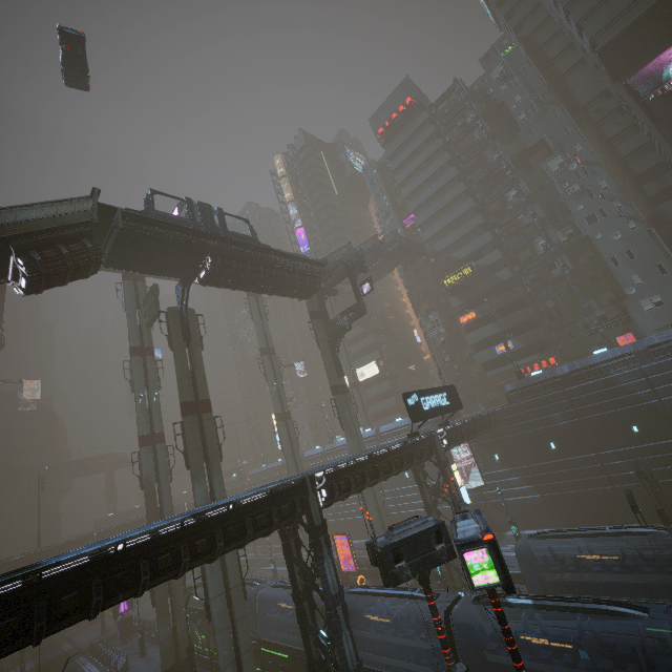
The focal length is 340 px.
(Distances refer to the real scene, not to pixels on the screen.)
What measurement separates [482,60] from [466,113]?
7.56 m

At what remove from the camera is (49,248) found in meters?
18.7

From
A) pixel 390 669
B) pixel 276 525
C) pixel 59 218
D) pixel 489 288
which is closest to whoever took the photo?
pixel 276 525

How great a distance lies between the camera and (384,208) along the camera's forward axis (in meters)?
61.2

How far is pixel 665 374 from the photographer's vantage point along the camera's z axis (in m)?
27.4

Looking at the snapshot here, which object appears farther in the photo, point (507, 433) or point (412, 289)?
point (412, 289)

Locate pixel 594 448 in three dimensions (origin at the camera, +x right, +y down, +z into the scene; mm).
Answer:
(23663, 10320, 30719)

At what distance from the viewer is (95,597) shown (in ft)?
33.7

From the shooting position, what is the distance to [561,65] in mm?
45281

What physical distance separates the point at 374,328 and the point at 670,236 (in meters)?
41.6

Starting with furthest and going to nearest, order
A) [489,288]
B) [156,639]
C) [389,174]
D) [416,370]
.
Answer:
[416,370] > [389,174] > [489,288] > [156,639]

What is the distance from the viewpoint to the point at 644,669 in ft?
35.1

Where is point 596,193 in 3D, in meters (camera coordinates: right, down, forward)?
(30.82, -16.81, 39.69)

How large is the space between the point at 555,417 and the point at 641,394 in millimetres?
6771

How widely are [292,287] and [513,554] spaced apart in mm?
31160

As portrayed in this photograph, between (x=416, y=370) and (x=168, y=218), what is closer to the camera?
(x=168, y=218)

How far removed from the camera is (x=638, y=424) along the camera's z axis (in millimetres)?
28547

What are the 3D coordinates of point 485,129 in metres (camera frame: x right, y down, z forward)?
(21.56, -29.72, 48.41)

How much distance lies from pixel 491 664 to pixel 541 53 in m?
68.2

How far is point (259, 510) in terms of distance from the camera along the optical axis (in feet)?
49.8

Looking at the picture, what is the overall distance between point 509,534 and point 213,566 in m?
29.0

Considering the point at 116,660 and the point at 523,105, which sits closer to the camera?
the point at 116,660

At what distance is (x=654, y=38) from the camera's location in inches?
1415
